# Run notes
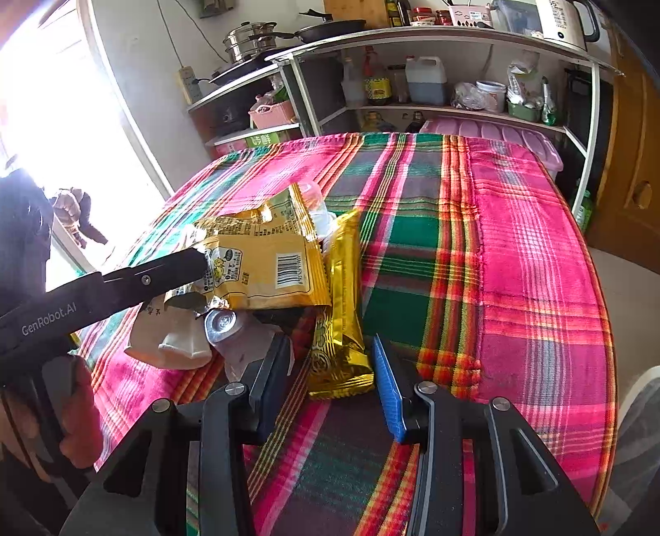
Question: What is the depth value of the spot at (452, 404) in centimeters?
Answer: around 6.7cm

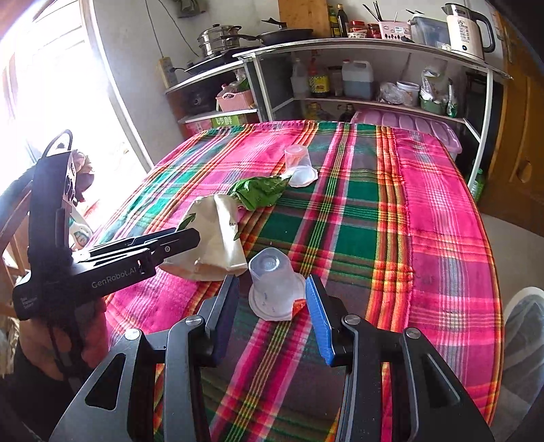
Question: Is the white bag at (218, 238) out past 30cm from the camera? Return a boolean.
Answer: false

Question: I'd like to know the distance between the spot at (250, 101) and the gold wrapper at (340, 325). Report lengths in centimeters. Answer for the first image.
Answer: around 128.5cm

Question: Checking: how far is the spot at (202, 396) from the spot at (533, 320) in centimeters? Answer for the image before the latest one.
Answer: around 20.6cm

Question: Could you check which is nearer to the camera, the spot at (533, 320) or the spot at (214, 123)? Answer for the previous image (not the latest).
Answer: the spot at (533, 320)

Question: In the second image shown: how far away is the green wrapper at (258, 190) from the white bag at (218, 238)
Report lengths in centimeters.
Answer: around 6.6cm

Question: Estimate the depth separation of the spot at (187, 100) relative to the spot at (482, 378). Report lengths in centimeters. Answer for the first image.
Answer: around 81.5cm

